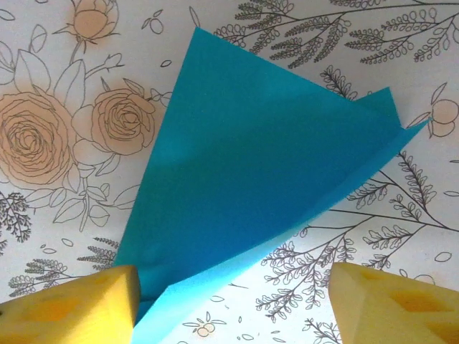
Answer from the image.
Prompt: Can you tell me how I should move the hand, sideways, vertically and forward or back, to get to the creased teal-blue paper plane at pixel (259, 150) in inches?
Response: right by 0.4 inches, then up by 1.3 inches, then forward by 1.2 inches

